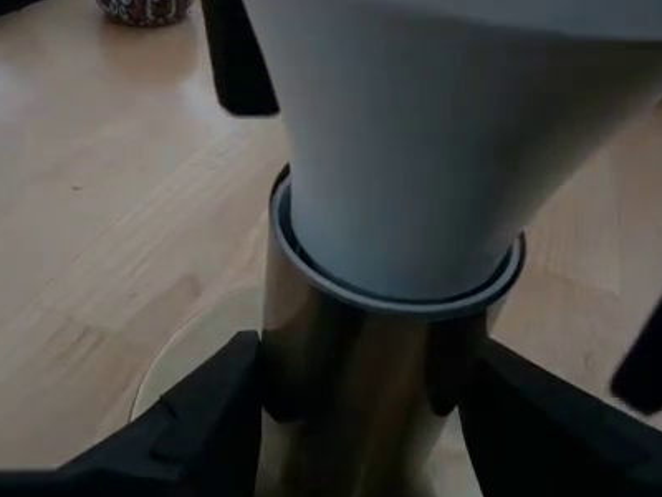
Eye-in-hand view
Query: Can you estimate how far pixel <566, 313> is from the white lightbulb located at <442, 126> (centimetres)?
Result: About 13 centimetres.
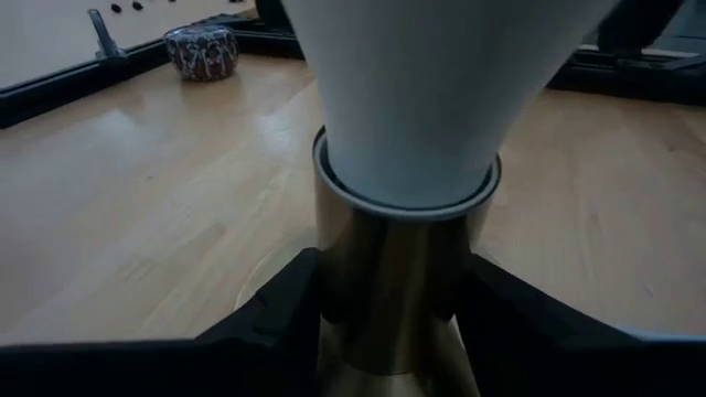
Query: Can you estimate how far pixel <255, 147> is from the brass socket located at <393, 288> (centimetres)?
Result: About 15 centimetres.
